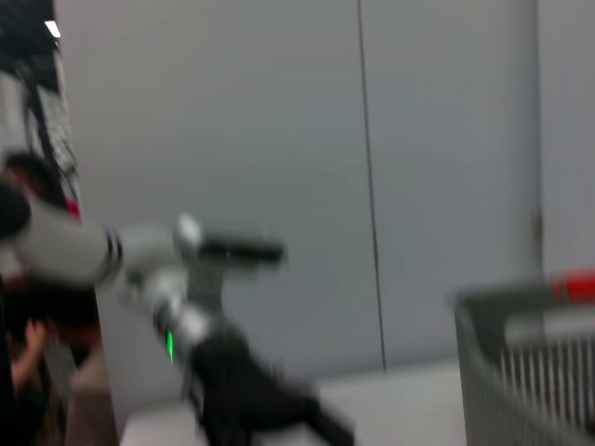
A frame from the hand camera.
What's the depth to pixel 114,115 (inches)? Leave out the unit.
29.1

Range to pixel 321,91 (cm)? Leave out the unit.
78.1

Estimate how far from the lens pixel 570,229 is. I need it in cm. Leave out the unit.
79.0

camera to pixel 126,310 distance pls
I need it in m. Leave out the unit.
0.779

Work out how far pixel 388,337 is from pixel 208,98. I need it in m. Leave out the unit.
0.439

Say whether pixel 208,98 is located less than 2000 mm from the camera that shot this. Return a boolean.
True

